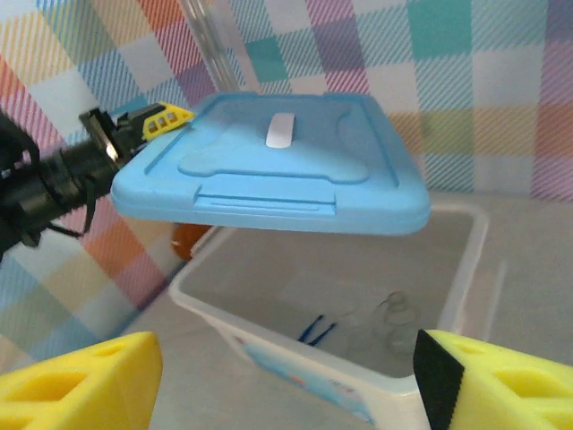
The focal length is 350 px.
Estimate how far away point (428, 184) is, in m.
0.704
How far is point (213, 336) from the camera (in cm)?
58.6
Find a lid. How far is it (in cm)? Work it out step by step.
Location: (305, 163)
Opposite edges: (137, 154), (416, 166)
Apparent size = √((416 − 137)² + (166 − 154)²) = 279 px
True size ≈ 23.0 cm
Distance from the camera = focal length × true size / apparent size = 350 × 23.0 / 279 = 28.9 cm
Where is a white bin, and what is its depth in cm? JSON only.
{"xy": [257, 284], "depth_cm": 56.3}
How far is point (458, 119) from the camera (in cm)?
59.2
